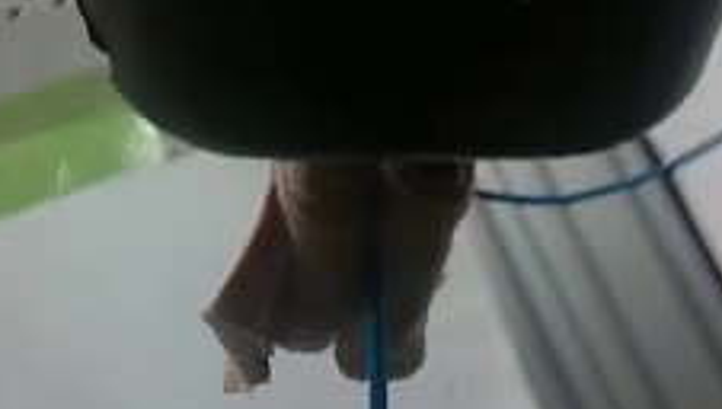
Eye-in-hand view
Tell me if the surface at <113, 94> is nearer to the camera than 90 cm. yes
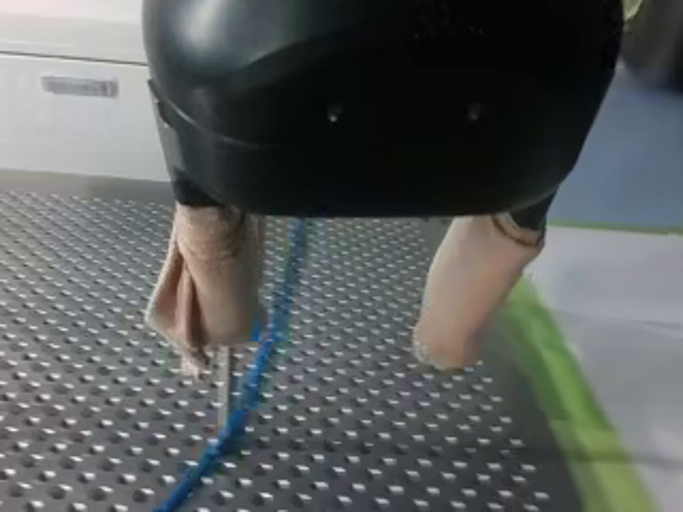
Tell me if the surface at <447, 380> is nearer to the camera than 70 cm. yes
